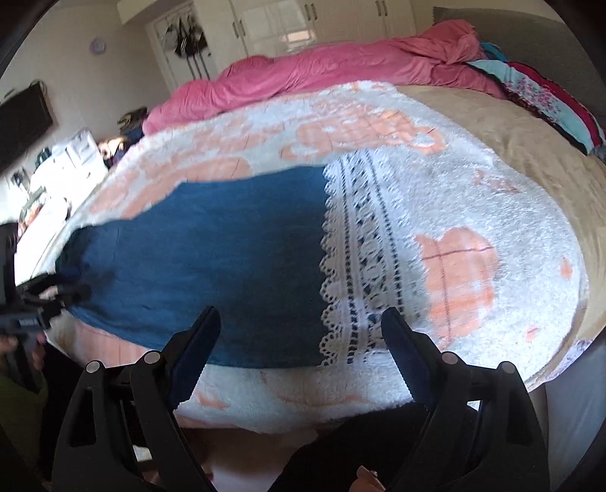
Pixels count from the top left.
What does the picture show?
A wrist-level view of a bedroom shows black gripper fingers in front of a bed with a blue, lace-trimmed garment laid out on it, with bedding, cabinets and a cluttered surface behind.
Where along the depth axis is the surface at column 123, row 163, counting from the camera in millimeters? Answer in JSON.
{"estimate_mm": 647}
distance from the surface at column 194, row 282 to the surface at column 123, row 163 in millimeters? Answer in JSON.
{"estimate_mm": 829}
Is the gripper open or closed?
The gripper is open, with its two black fingers spread apart.
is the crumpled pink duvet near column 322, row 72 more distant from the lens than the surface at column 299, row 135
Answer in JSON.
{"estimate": true}
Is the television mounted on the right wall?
No, the television is on the left side of the room.
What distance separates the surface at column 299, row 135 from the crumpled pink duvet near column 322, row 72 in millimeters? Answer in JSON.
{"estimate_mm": 517}
